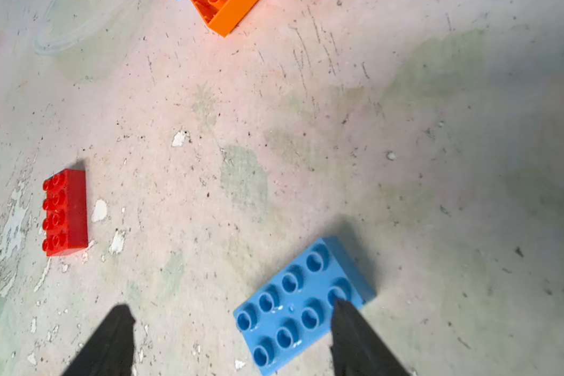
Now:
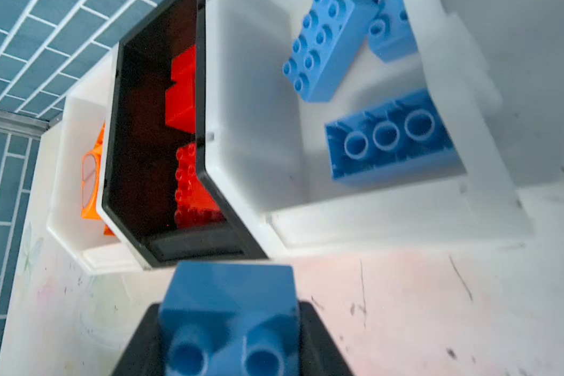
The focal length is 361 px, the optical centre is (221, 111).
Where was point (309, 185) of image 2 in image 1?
out of view
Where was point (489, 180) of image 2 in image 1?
out of view
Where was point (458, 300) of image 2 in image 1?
out of view
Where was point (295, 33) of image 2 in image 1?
out of view
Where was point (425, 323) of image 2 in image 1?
out of view
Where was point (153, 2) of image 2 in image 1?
out of view
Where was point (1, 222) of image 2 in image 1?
out of view
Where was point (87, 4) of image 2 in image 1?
out of view
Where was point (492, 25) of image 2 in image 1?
out of view
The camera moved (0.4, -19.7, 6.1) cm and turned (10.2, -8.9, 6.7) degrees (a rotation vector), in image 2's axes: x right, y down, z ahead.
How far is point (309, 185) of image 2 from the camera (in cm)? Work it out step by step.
Match in image 1: out of view, so can't triangulate
Estimated depth: about 23.1 cm
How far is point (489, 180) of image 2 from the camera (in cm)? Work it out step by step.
Match in image 1: out of view, so can't triangulate
Estimated depth: about 12.7 cm
